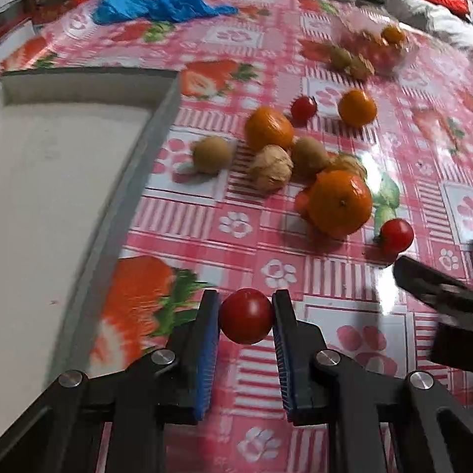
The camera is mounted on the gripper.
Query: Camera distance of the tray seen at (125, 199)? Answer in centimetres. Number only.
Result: 15.9
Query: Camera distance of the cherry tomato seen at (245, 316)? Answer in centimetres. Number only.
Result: 11.0
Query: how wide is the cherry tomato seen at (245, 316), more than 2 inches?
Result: No.
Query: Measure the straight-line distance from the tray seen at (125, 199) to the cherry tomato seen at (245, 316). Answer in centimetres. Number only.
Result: 9.5
